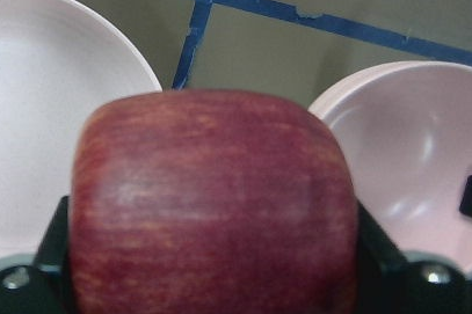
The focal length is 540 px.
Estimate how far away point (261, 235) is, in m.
0.117
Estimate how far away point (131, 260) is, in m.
0.114
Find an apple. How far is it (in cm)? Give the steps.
Location: (213, 205)
Edges: (70, 229), (355, 229)
Size in pixels = 355 - 70 = 285 px
Physical size ≈ 6.6 cm
Depth = focal length * physical size / size in pixels = 540 * 6.6 / 285 = 12.5 cm
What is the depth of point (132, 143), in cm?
12.8
